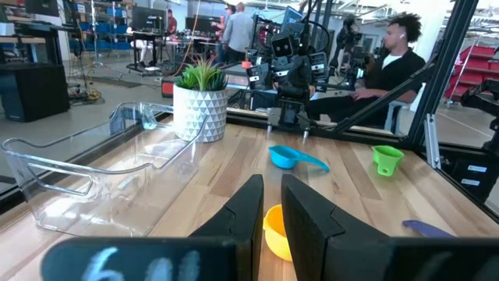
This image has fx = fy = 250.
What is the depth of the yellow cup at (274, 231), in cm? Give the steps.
True span ~ 5.9 cm
Opposite edges: (270, 207), (280, 256)
Span in pixels = sqrt((280 - 270)**2 + (256 - 207)**2) = 50 px
Distance = focal length * true span / span in pixels = 250 * 5.9 / 50 = 29.5 cm
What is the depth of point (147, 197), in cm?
39.1
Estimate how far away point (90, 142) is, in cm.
51.8
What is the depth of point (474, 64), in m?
4.275
